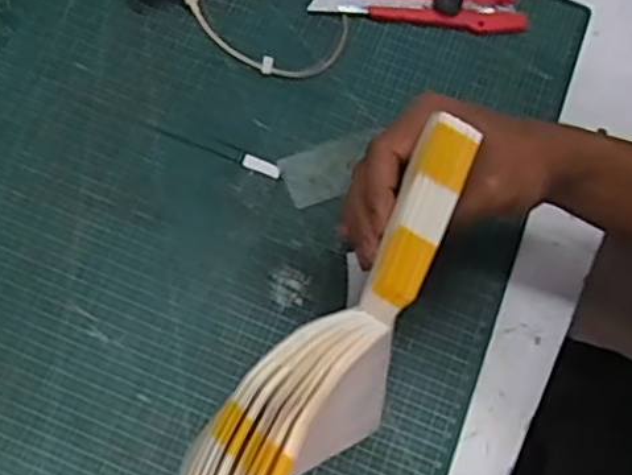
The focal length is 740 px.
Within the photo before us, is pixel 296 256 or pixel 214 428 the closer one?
pixel 214 428

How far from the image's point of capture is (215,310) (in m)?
0.502

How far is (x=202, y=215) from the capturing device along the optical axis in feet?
1.722

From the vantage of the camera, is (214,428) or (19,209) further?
(19,209)

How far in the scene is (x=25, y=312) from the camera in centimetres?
49.1

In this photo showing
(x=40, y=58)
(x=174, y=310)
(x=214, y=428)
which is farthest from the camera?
(x=40, y=58)

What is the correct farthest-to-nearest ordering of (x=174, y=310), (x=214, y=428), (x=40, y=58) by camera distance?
(x=40, y=58) > (x=174, y=310) > (x=214, y=428)

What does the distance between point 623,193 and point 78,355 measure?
349mm

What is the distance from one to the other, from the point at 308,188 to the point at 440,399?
0.172 m

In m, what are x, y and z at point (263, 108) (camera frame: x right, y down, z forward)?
(-0.040, -0.097, 0.559)

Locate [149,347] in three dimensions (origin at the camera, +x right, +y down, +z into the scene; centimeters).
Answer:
(-11.1, 7.3, 49.0)

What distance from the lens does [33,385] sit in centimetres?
47.5

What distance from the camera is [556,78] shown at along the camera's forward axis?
23.32 inches

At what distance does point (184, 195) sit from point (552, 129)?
0.253 meters

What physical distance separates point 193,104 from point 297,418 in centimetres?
30.9

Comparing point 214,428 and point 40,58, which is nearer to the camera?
point 214,428

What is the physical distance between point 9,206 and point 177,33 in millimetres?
185

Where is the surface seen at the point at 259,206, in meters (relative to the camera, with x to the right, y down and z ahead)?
(-0.041, -0.022, 0.530)

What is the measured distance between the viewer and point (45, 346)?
485 mm

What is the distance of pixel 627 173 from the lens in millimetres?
426

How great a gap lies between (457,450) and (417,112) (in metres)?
0.227

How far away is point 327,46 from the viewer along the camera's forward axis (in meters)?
0.577

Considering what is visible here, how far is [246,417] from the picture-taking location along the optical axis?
0.313 m
